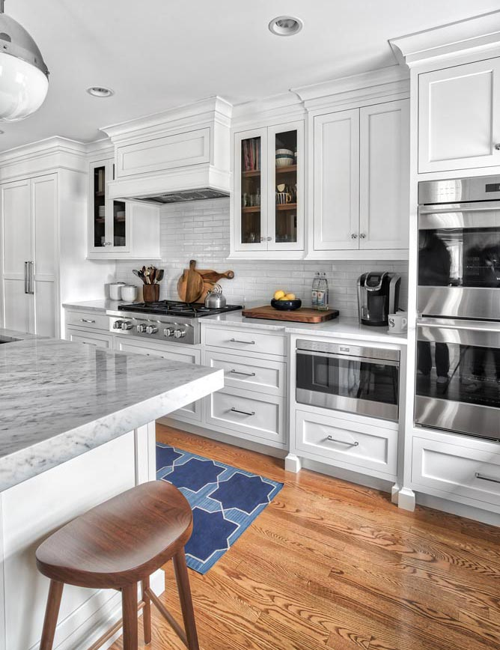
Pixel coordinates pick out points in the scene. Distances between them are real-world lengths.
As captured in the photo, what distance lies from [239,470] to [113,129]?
2.97 metres

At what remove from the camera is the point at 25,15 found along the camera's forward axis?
209 centimetres

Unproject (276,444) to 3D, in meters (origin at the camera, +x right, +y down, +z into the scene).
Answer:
(0.18, 0.82, 2.93)

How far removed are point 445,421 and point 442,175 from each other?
51.4 inches

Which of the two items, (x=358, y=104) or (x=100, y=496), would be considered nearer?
(x=100, y=496)

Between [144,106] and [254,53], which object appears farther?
[144,106]

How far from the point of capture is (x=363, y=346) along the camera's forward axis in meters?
2.51

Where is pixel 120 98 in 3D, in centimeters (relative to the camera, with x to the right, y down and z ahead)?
(-93, -162, 305)

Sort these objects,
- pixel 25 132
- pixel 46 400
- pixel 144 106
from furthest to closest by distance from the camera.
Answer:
pixel 25 132
pixel 144 106
pixel 46 400

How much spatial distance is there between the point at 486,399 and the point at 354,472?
2.98 feet

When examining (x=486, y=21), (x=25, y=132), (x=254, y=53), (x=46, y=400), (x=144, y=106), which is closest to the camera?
(x=46, y=400)

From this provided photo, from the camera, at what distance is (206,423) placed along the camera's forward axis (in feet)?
10.7

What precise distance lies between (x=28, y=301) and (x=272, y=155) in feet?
9.83

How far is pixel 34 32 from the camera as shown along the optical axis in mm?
2234

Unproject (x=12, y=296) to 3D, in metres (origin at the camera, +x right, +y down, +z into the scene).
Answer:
(-2.58, -0.30, 4.61)

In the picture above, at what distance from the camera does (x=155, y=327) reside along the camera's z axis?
3373 millimetres

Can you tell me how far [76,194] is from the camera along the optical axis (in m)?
4.20

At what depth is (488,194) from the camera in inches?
83.0

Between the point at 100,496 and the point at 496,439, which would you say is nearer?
the point at 100,496

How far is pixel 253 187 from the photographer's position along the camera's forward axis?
322 cm

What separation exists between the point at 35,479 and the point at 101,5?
6.87 feet

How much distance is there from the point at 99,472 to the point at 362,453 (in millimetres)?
1700

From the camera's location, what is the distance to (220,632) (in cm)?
161
